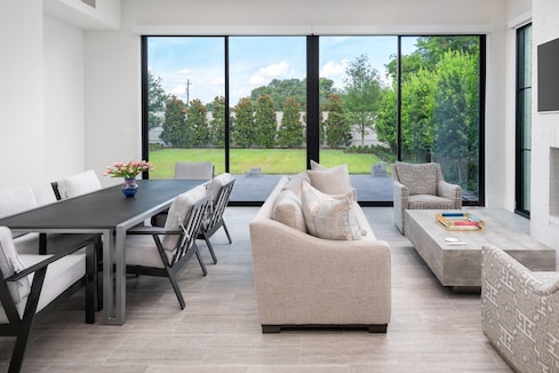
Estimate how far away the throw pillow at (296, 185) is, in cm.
389.6
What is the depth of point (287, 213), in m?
2.514
